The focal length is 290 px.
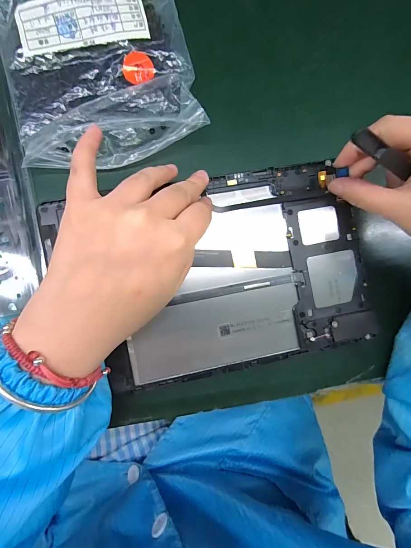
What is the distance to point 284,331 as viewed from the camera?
22.9 cm

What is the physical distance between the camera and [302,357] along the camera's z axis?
0.773 ft

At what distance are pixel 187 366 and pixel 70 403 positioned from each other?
86 mm

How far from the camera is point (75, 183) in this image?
0.160 metres

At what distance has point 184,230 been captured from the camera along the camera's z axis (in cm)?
16.4

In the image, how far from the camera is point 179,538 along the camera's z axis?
0.816 feet

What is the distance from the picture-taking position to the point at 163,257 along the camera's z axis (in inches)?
6.06

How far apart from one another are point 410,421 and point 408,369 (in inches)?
2.27

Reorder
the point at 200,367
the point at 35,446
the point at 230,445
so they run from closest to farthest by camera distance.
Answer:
the point at 35,446
the point at 200,367
the point at 230,445

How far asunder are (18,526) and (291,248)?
24.1 centimetres

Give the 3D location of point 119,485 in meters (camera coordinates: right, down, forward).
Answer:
(-0.107, 0.265, 0.364)

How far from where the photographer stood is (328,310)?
0.765 ft

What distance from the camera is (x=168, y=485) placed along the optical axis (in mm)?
321

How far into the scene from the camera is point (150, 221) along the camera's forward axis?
0.153 m

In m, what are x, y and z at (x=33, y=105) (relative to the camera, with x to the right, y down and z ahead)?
(-0.135, -0.132, 0.228)

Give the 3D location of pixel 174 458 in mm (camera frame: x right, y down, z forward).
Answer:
(-40, 235, 372)

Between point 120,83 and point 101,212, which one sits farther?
point 120,83

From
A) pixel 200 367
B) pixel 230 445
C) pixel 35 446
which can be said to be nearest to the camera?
pixel 35 446

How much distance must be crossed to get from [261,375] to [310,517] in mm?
237

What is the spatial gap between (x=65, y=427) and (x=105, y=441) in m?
0.295

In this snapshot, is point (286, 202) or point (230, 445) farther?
point (230, 445)

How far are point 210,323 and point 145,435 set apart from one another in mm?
286
